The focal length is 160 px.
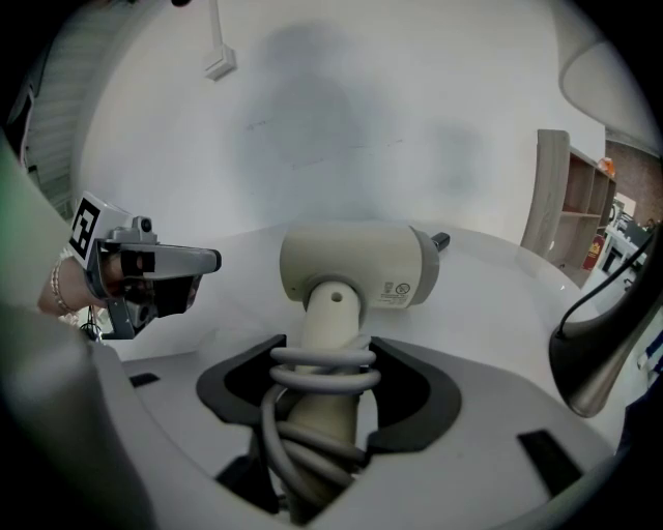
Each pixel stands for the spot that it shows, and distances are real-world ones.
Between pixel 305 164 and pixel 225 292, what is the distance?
37.6 centimetres

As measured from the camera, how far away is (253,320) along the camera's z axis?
178mm

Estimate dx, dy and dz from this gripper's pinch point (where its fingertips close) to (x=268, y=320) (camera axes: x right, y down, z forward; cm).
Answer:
(-6.6, 1.6, 6.8)

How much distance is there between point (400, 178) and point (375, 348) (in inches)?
17.42

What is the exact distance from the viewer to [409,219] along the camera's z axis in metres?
0.442

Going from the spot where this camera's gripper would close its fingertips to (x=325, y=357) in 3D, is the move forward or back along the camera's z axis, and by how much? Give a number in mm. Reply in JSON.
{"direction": "back", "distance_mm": 35}

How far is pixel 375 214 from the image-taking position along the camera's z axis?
44.8cm

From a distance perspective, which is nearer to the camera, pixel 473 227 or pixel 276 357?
pixel 276 357

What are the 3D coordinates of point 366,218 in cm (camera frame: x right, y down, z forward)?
(11.0, -13.3, 45.9)

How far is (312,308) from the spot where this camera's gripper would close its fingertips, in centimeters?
2.2

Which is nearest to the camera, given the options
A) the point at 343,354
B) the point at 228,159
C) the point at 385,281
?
the point at 343,354

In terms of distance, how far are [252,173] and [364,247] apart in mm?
475

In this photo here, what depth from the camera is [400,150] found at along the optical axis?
1.120 feet

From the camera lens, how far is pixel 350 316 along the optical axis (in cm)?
10.0

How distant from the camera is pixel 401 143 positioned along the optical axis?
0.330 meters

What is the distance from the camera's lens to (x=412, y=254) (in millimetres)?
112

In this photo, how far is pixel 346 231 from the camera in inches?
4.67

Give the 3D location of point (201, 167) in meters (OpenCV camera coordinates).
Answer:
(-0.443, -0.329, 0.399)

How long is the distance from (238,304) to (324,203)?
0.358 metres

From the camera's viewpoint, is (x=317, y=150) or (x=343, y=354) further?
(x=317, y=150)

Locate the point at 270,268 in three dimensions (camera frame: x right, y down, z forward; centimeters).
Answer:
(-10.7, 1.1, 27.3)

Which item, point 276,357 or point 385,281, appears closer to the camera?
point 276,357

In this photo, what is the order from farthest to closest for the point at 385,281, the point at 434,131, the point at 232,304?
the point at 434,131 > the point at 232,304 > the point at 385,281

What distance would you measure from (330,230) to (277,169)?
0.405 m

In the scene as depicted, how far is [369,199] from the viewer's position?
1.398 feet

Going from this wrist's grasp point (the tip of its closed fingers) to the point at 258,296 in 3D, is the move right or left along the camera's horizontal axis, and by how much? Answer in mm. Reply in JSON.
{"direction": "left", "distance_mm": 97}

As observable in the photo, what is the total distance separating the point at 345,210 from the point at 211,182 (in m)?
0.470
